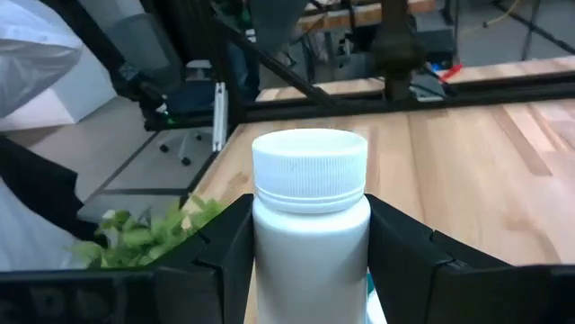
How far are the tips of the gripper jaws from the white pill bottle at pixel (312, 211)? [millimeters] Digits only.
33
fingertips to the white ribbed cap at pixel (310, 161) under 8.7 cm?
Yes
